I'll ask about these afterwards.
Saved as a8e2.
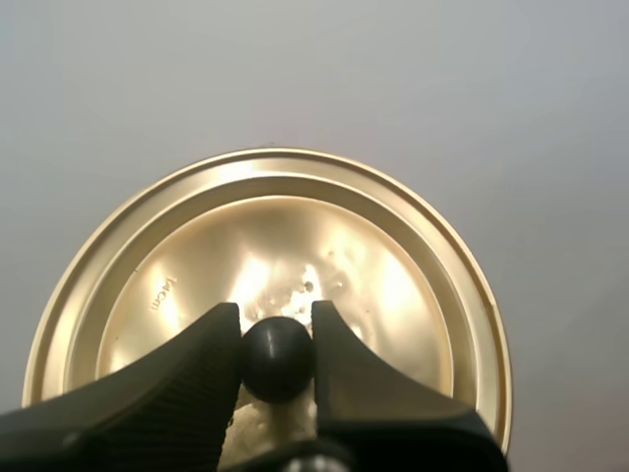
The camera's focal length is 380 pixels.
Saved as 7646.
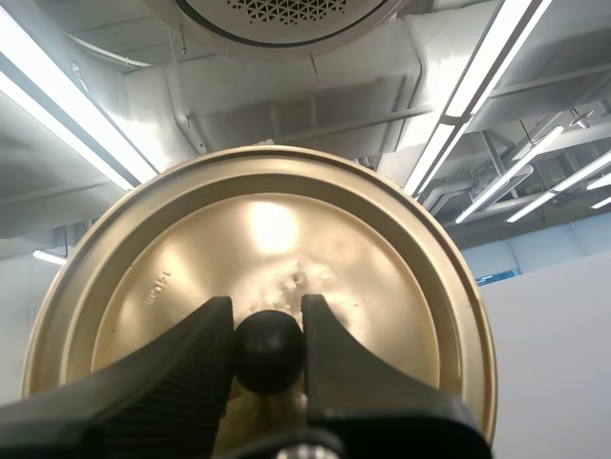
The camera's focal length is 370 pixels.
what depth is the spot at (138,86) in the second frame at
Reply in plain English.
Close to 74.4 inches.
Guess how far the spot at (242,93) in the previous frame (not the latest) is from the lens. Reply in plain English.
Roughly 10.7 inches.
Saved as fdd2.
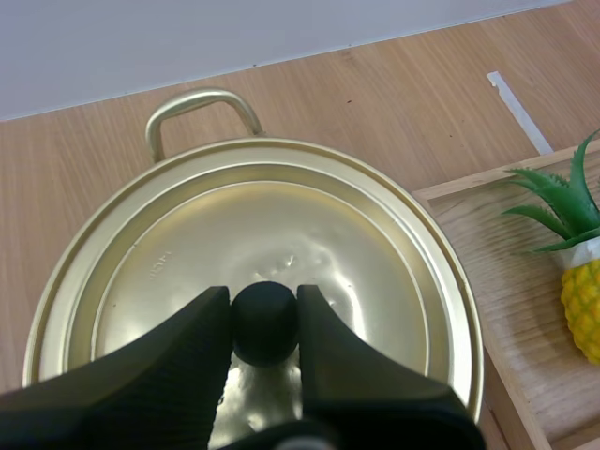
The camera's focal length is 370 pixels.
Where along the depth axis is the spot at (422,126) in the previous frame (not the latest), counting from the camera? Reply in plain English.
Maybe 99.6 inches.
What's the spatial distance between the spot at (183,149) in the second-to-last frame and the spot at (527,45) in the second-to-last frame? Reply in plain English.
Close to 77.6 inches.
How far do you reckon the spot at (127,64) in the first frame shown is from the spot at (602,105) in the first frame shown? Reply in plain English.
Straight line: 13.9 inches.
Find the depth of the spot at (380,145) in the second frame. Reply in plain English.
The camera is 105.4 inches from the spot at (380,145) in the second frame.
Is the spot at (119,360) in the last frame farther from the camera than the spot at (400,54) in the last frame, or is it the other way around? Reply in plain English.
Probably the spot at (400,54) in the last frame.
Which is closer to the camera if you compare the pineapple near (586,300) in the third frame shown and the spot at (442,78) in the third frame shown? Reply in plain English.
I'd say the pineapple near (586,300) in the third frame shown.
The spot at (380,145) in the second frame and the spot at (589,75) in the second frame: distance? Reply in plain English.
Somewhere around 54.1 inches.
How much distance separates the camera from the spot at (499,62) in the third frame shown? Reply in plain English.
12.2 inches or so.
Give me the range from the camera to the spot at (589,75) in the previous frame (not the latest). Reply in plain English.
Depth: 92.2 inches.
